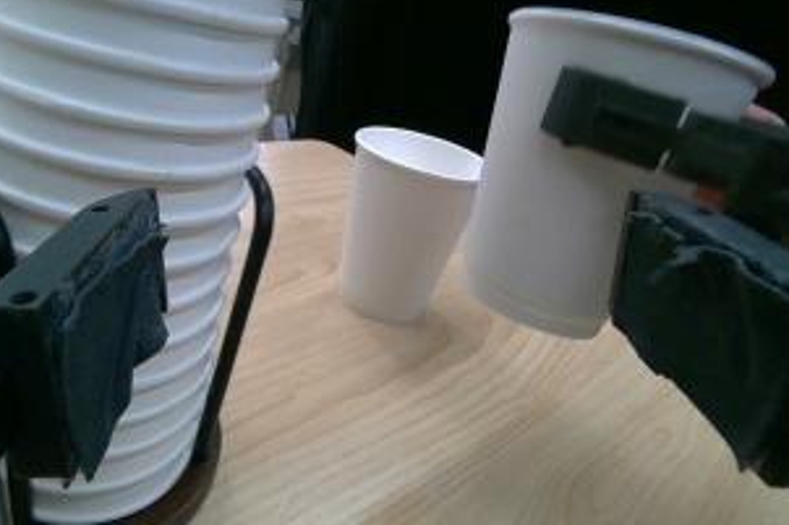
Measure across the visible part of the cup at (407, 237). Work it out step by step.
Physical size ≈ 13.0 cm
Edge pixels: (398, 323), (420, 133)
Size in the image = √((420 - 398)² + (323 - 133)²) = 191 px
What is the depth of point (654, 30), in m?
0.173
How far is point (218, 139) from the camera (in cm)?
15.4
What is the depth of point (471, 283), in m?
0.228
